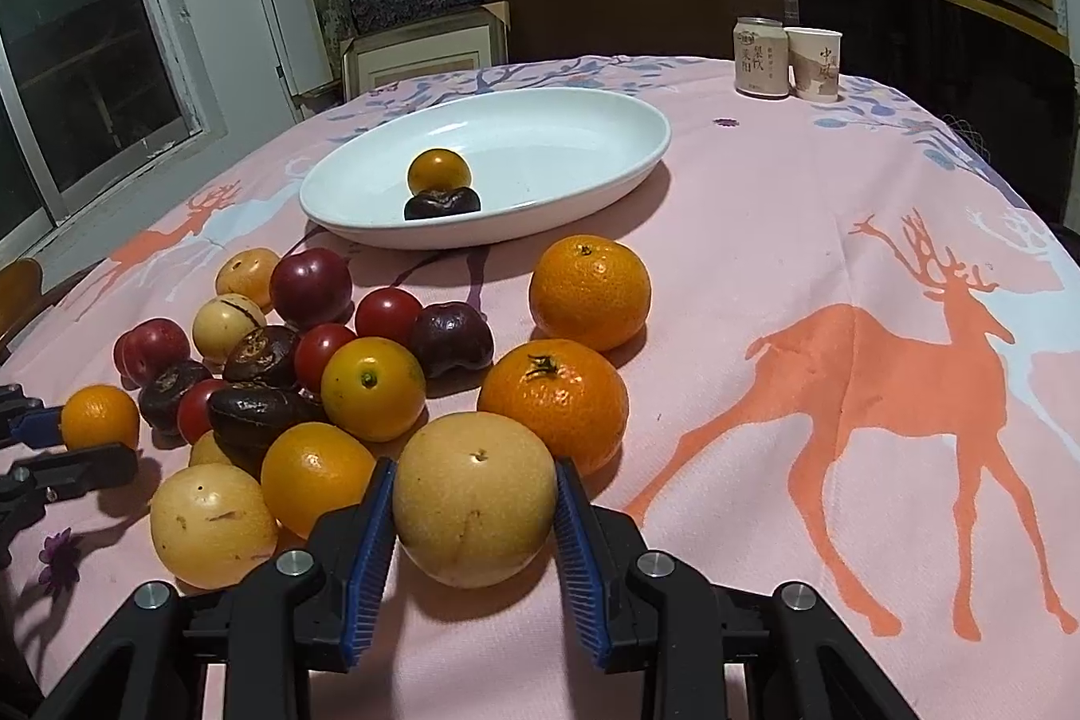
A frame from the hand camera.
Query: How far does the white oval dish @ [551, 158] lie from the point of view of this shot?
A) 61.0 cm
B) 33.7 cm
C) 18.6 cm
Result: B
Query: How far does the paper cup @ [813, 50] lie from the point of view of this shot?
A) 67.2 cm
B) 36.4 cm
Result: B
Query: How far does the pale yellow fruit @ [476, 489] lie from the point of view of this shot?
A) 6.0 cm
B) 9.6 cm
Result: B
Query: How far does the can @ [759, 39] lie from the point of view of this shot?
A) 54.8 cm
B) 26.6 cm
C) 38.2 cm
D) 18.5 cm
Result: C
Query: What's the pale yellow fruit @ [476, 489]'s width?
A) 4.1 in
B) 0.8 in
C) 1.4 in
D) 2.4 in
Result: C
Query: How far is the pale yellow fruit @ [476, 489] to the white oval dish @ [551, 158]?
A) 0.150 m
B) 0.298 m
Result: B
